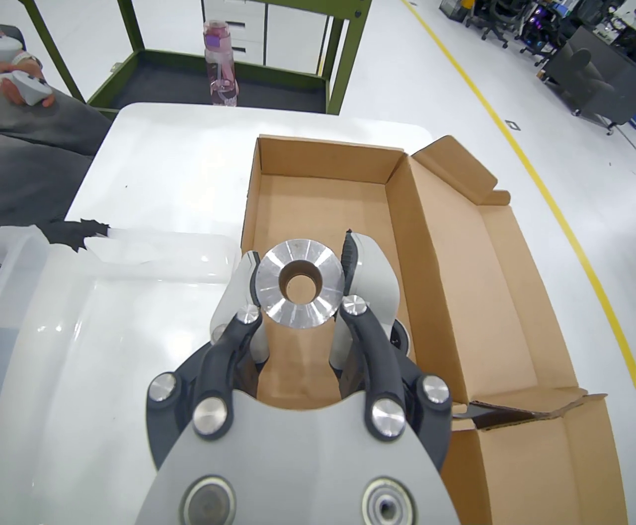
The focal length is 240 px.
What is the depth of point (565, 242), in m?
1.274
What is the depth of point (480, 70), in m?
2.197
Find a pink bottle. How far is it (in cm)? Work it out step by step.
Location: (221, 64)
Opposite edges: (206, 65), (234, 61)
Size in pixels = √((234 − 206)² + (65 − 61)²) = 28 px
Actual size ≈ 7.7 cm
Depth = focal length × actual size / size in pixels = 240 × 7.7 / 28 = 66.0 cm
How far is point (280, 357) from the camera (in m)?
0.263
